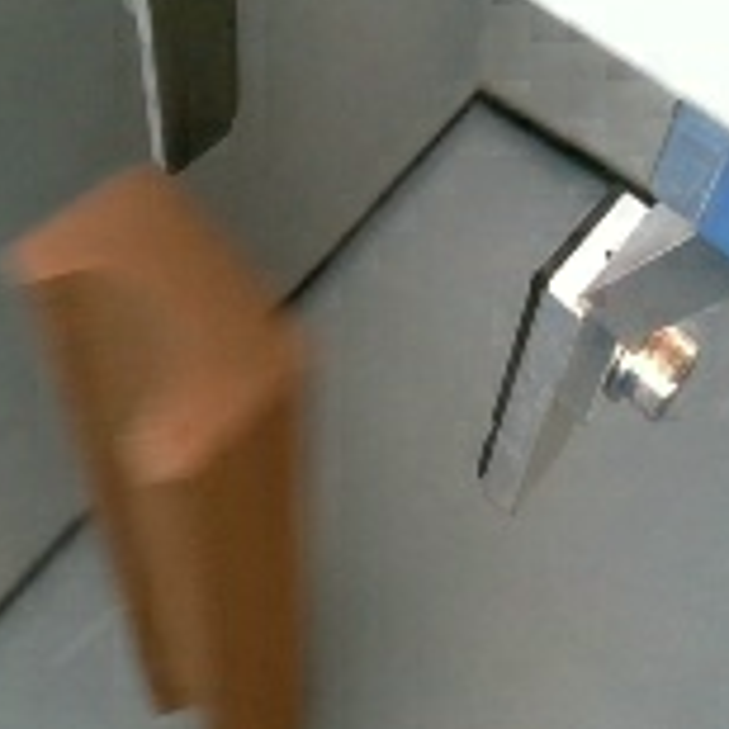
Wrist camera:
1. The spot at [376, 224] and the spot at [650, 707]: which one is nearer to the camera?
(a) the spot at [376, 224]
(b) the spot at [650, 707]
(b) the spot at [650, 707]
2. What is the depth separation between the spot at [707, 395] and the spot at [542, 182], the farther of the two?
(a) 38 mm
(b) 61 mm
(b) 61 mm
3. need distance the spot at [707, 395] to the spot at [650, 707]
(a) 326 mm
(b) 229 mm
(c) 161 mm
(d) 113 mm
(d) 113 mm
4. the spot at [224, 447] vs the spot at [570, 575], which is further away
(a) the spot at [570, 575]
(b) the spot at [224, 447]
(a) the spot at [570, 575]
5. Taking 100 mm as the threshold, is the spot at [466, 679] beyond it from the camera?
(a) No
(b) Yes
(b) Yes
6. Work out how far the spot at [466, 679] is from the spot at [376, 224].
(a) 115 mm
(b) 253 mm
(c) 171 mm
(c) 171 mm
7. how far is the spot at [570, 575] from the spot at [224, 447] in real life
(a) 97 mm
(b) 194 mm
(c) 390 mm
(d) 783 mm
(b) 194 mm
